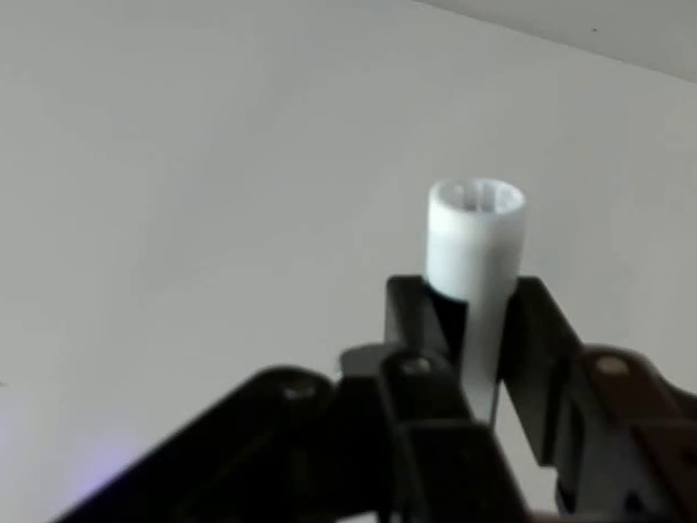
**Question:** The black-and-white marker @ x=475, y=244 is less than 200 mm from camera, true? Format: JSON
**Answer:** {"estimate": true}

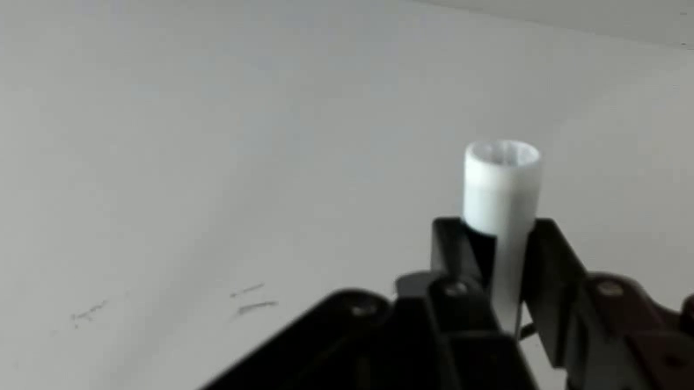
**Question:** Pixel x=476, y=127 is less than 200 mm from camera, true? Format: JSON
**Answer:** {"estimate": false}

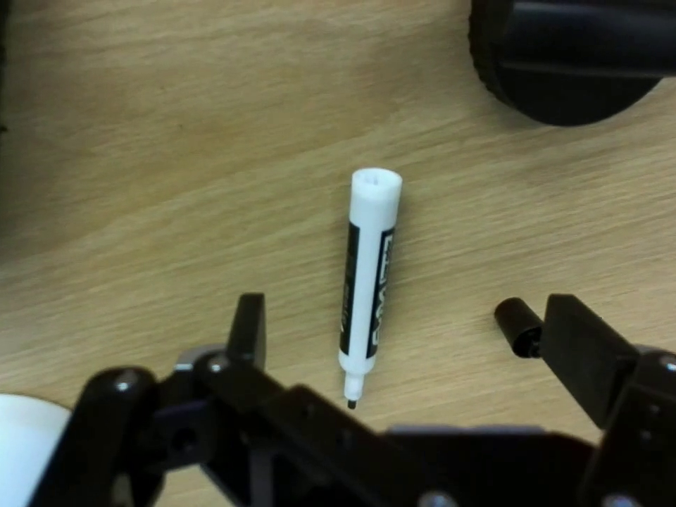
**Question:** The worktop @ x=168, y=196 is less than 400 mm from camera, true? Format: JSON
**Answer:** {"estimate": true}

